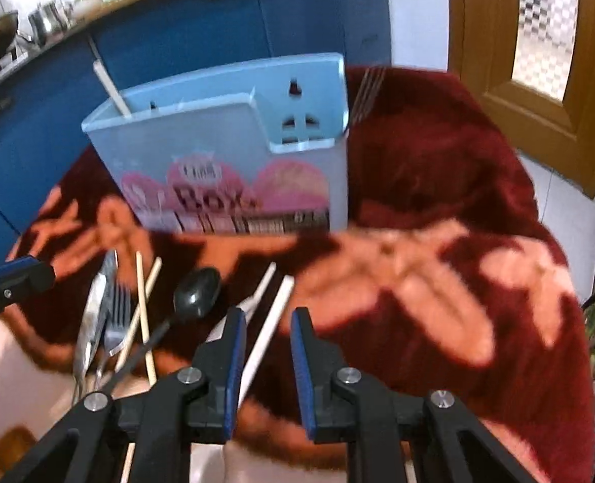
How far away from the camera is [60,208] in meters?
0.313

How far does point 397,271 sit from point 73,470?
0.634ft

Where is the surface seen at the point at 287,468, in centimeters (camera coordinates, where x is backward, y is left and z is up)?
(-12.8, 0.2, -11.6)

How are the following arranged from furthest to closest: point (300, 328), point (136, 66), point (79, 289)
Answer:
point (136, 66), point (79, 289), point (300, 328)

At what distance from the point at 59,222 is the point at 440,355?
39.8 cm

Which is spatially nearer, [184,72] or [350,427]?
[350,427]

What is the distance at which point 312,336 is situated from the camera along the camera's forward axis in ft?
0.331

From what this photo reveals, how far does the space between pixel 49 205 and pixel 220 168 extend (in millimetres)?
310

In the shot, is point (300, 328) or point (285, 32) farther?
point (285, 32)

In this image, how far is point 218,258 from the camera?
0.222 meters

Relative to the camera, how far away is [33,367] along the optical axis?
6.79 inches

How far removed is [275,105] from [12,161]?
2.039 ft

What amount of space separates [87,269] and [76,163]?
24.1cm

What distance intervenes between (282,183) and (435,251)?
4.42 inches

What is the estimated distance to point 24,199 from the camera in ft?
1.608

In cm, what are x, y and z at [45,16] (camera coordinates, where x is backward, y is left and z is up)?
(-51.5, 74.3, 69.8)

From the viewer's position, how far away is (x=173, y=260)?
0.225 meters

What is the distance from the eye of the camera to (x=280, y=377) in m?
0.162

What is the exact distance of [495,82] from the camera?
100.7 cm

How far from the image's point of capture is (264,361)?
6.64 inches

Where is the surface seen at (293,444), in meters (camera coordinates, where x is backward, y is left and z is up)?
(-0.137, 0.000, -0.105)

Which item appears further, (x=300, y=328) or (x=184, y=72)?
(x=184, y=72)

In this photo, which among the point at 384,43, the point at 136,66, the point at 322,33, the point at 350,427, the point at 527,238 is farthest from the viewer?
the point at 384,43
